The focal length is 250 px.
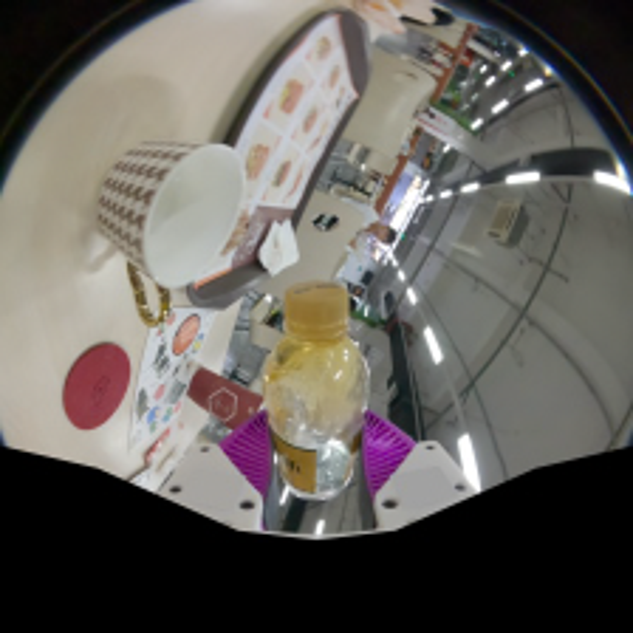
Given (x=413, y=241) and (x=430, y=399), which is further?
(x=413, y=241)

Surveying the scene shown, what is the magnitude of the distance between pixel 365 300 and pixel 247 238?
7.900m

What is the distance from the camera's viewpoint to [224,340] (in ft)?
1.444

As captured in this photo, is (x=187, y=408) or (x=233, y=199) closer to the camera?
(x=233, y=199)

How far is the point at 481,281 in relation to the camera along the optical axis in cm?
405.4

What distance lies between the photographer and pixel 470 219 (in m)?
5.070

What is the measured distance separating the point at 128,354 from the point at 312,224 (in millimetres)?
526

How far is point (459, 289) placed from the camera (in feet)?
15.926

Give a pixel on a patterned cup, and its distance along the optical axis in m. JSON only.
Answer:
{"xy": [165, 213], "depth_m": 0.084}

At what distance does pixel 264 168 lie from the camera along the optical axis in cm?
23.2

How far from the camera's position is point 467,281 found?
15.123ft

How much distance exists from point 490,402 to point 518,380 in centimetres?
57.6

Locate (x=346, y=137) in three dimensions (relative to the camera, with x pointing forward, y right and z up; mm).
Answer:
(491, 70, 441)

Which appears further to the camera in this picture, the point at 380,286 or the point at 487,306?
the point at 380,286

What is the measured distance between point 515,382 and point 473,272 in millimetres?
2781

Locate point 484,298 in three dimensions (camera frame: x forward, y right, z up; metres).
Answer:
(3.861, 3.129, 0.319)

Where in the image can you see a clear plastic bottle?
(312,391)

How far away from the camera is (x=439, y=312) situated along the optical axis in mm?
5396

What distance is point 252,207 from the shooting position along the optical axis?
26.2 centimetres

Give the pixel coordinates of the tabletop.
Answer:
[213, 83]
